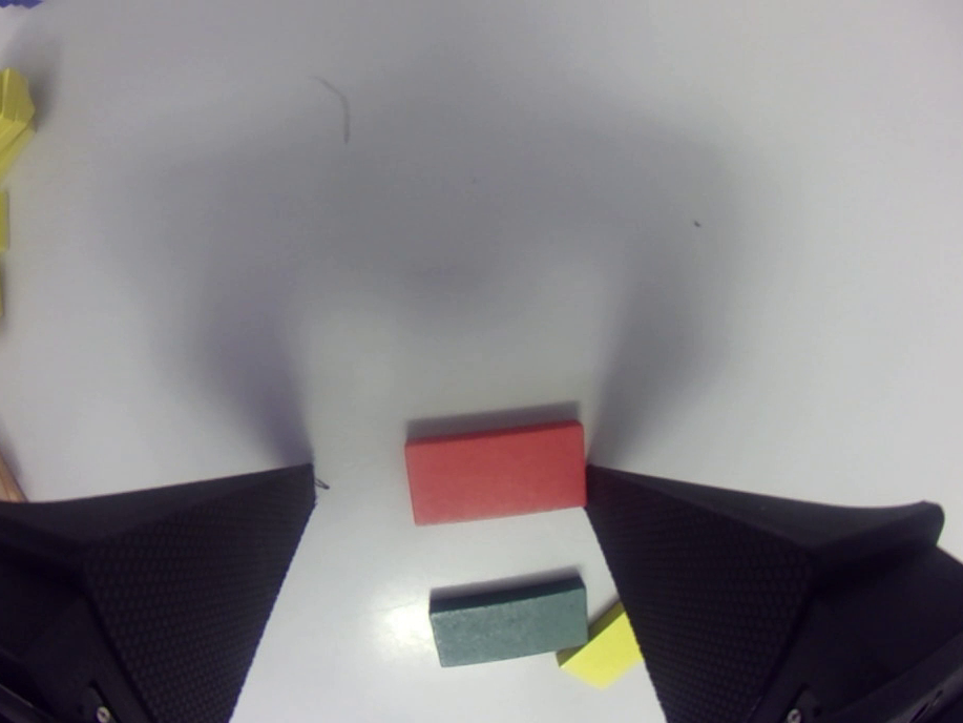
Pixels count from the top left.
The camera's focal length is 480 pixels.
Q1. Camera distance of the yellow brick at (603, 648) (millimeters)?
A1. 112

Q2. How long is the red brick at (497, 471) please (millimeters)?
A2. 40

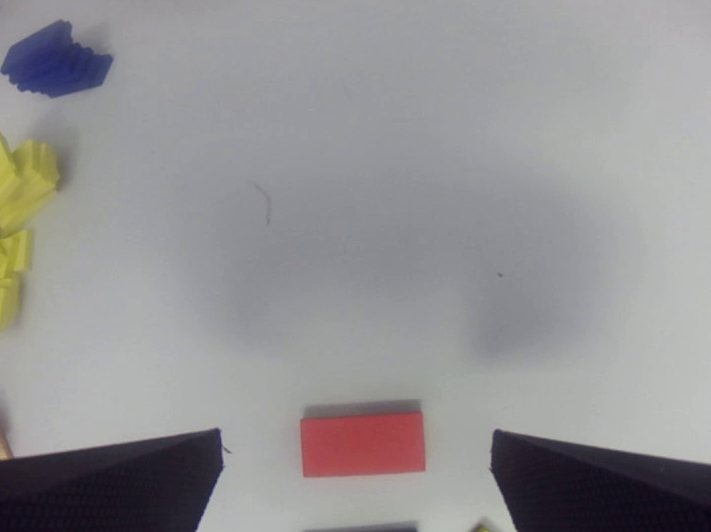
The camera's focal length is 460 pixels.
Q3. Camera distance of the red brick (millimeters)?
A3. 151

